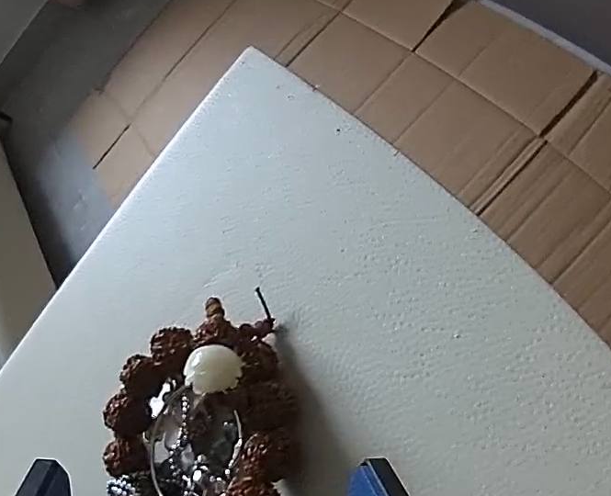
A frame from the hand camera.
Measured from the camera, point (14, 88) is 60.1 inches away.
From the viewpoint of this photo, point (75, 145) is 46.9 inches away.
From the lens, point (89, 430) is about 9.5 inches away.
